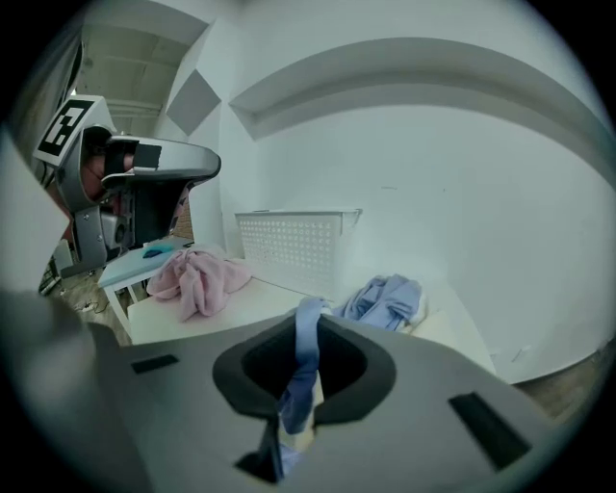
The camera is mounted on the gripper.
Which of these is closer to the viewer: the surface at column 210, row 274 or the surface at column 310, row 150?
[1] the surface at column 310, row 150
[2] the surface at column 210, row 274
2
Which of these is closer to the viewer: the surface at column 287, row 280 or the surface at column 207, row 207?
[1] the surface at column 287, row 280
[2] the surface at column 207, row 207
1
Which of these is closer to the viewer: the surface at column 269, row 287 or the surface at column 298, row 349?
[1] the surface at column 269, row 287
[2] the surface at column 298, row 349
2
